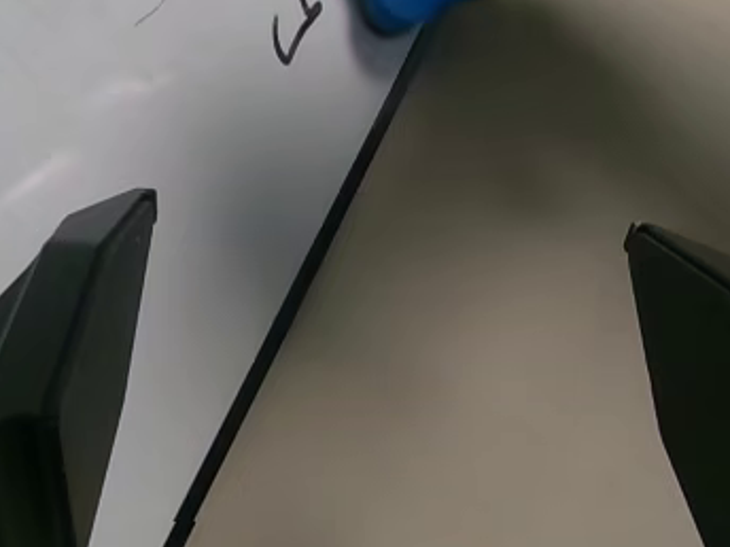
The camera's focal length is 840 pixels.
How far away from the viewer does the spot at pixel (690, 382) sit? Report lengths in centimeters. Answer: 10.9 centimeters
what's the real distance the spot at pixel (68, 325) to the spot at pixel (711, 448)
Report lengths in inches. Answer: 3.0 inches
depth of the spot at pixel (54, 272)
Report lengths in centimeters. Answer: 9.4 centimeters
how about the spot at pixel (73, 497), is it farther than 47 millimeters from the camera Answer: yes
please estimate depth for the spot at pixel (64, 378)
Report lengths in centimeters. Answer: 8.2 centimeters
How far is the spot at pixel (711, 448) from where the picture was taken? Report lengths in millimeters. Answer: 103 millimeters
